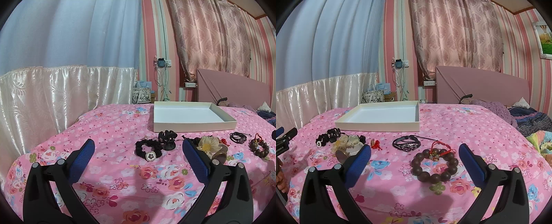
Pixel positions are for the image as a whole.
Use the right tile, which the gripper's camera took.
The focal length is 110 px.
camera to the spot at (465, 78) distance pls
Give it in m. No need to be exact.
Around 1.22 meters.

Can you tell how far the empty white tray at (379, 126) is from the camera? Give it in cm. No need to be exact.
The empty white tray at (379, 126) sits about 33 centimeters away.

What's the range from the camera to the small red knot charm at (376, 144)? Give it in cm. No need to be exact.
Approximately 26 centimeters.

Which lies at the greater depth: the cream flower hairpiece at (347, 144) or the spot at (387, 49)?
The spot at (387, 49), by depth.

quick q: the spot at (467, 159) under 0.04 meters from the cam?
nope

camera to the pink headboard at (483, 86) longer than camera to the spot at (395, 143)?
yep

